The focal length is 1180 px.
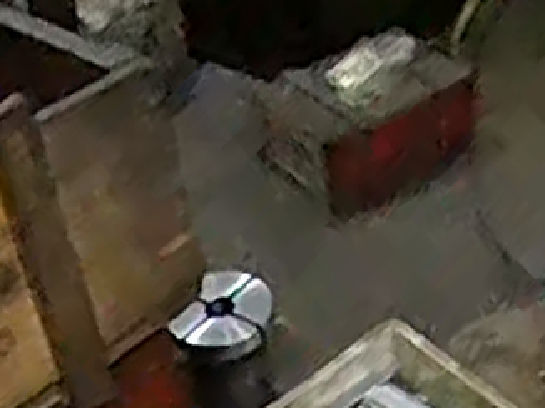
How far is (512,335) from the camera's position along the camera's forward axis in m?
1.790

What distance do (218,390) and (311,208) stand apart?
1.600 meters

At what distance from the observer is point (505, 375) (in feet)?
6.009

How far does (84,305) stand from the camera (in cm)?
60.4

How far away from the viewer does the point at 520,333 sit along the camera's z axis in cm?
178.6

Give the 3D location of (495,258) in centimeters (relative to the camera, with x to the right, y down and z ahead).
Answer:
(40.8, 9.9, 213.8)

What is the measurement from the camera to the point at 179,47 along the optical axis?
2654 millimetres

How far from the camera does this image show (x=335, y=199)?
2.332 meters

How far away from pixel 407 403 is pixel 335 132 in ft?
4.897

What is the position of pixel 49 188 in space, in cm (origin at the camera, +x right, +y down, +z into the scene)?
(-10.3, -0.7, 56.4)

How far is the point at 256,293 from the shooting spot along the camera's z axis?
785 mm

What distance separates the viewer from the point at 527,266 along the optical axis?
215.1 centimetres

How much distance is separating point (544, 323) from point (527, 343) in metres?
0.055

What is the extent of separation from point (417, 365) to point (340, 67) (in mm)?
1472

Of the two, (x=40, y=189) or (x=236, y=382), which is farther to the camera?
(x=236, y=382)

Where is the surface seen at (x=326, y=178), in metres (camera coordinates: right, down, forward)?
(0.106, -0.050, 2.312)

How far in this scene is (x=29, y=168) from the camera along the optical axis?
55.5cm

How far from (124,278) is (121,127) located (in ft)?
0.270

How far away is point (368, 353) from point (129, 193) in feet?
0.928
